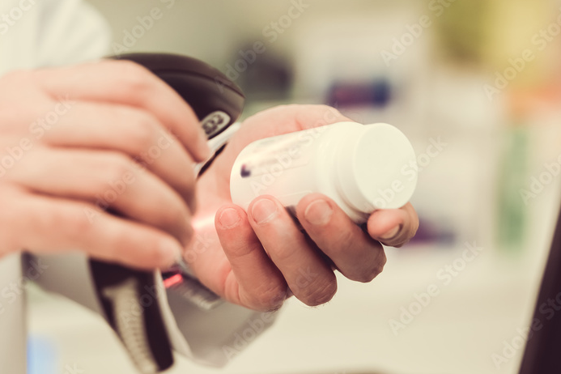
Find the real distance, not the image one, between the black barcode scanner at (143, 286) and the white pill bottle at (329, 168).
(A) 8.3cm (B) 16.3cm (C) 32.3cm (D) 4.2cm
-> B
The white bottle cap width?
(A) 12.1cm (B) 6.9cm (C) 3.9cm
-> C
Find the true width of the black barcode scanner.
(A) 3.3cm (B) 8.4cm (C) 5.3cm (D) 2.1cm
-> B
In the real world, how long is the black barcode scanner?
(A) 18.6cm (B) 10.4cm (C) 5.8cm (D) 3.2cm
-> A
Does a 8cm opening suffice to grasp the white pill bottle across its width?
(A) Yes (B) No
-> A
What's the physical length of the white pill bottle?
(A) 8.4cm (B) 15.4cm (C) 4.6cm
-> A
